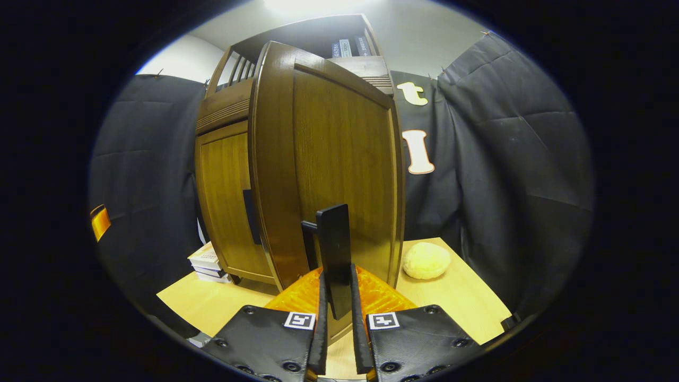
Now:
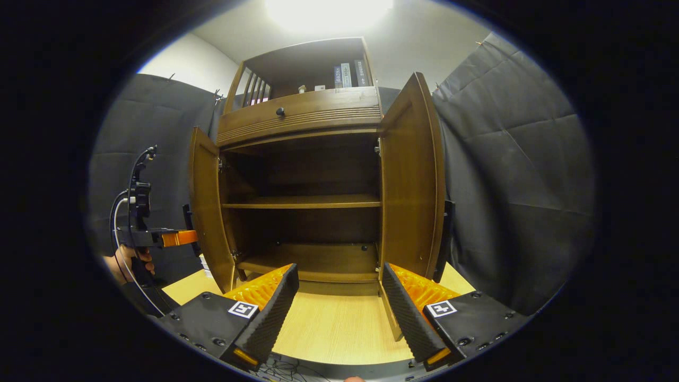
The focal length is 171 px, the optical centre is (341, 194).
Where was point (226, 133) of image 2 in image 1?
[206, 118]
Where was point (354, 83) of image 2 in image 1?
[355, 56]
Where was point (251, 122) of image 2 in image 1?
[233, 102]
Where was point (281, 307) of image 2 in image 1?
on the gripper
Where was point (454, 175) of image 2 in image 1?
[465, 162]
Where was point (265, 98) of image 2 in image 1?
hidden
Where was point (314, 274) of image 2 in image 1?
hidden
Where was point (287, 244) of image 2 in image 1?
hidden
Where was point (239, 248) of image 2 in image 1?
hidden
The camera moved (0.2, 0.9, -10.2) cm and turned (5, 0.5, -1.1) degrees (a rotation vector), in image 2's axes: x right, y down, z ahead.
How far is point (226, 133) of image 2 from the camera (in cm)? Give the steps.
In image 1: (206, 118)
Lens distortion: too large to triangulate
Depth ≈ 45.4 cm
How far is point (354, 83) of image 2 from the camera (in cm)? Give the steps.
In image 1: (355, 56)
Lens distortion: too large to triangulate
Depth ≈ 55.4 cm
